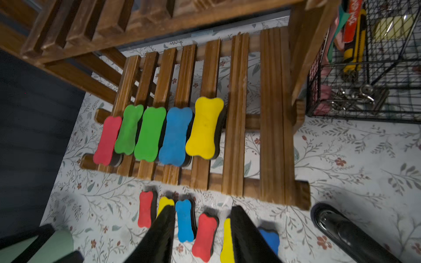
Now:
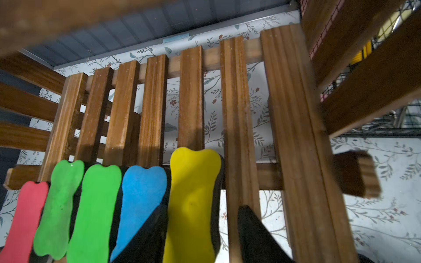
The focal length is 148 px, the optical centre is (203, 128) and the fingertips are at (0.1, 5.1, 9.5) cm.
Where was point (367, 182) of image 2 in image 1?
[298, 112]
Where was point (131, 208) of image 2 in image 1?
[171, 128]
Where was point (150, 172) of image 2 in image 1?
[183, 110]
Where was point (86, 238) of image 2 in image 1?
[145, 143]
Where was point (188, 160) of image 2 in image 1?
[205, 103]
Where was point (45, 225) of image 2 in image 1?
[121, 138]
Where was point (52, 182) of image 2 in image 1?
[124, 117]
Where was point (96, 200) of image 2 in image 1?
[151, 124]
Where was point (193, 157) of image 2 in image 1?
[208, 101]
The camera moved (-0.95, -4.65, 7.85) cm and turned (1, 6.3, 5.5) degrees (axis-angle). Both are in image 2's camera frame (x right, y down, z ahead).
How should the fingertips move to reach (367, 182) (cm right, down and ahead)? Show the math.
In image 1: (298, 112)
Lens distortion: small
Corrected for the turn = (298, 112) rotated by (-1, -6.3, -5.5) degrees = (275, 108)
Shift in x = 275 - 367 = -92 px
Pixels from centre = 275 - 203 = 72 px
Depth = (focal length · move right - pixels from centre · move ahead) / shift = (148 · (-0.95) - 72 · 7.85) / (-92) = (-140.6 - 565.2) / (-92) = -705.8 / (-92) = 7.7 cm
Right of the camera ≈ 8.5 cm
Down from the camera ≈ 2.6 cm
Offset = (right, down, depth) - fingertips = (8.5, 2.6, 7.7) - (0.1, 5.1, 9.5) = (8.4, -2.5, -1.8) cm
Would closing now pinch that exact spot? no
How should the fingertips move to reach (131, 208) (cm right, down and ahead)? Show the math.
In image 1: (171, 128)
Lens distortion: small
Corrected for the turn = (171, 128) rotated by (-1, -6.3, -5.5) degrees = (154, 135)
Shift in y = 135 - 208 = -73 px
Pixels from centre = 135 - 128 = 7 px
Depth = (focal length · move down - pixels from centre · move ahead) / shift = (148 · (-4.65) - 7 · 7.85) / (-73) = (-688.2 - 54.95) / (-73) = -743.15 / (-73) = 10.2 cm
Right of the camera ≈ -5.0 cm
Down from the camera ≈ 5.1 cm
Offset = (right, down, depth) - fingertips = (-5.0, 5.1, 10.2) - (0.1, 5.1, 9.5) = (-5.1, 0.0, 0.7) cm
Would closing now pinch that exact spot? no
